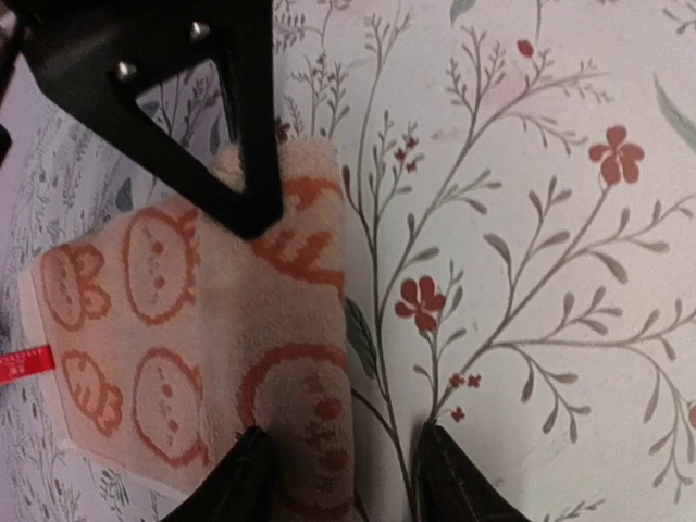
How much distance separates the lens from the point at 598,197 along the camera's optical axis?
8.6 centimetres

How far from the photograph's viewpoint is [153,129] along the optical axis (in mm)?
81

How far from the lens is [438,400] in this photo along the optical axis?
97mm

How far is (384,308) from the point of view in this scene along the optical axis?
0.359 ft

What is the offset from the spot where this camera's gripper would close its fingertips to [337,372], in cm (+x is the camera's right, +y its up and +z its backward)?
(-0.2, 2.0, -0.3)

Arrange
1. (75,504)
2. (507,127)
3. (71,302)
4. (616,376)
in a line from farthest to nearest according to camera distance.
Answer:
(75,504) > (71,302) > (507,127) > (616,376)

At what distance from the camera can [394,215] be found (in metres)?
0.11

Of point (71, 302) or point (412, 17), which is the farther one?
point (71, 302)

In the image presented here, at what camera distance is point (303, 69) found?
0.14 metres

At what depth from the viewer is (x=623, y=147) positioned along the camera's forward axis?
0.08 meters

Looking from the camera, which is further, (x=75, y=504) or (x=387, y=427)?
(x=75, y=504)

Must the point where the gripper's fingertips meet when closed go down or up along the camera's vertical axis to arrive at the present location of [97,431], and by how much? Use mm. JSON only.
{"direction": "down", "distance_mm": 41}

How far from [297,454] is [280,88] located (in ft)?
0.46

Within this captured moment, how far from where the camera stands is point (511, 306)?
0.305ft

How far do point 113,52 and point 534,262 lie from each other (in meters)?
0.12

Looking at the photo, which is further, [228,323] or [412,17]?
[412,17]

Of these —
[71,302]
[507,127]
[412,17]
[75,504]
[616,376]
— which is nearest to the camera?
[616,376]

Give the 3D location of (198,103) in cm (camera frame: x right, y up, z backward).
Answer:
(-7.7, 8.0, -17.5)

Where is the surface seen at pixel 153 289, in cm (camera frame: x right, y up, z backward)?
(-7.9, -1.4, -13.9)

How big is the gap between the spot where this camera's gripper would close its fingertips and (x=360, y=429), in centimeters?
1.3

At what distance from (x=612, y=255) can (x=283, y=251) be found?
9.3 centimetres

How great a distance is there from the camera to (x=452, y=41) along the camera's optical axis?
115 mm

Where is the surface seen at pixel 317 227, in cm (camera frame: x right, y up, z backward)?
(-0.8, 0.8, -10.8)

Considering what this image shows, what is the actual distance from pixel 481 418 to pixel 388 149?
0.09 meters

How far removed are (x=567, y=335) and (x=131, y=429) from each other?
0.579 ft

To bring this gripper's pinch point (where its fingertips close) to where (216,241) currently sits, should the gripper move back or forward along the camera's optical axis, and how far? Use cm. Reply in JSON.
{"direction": "forward", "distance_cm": 1.7}

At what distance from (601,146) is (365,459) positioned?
4.64 inches
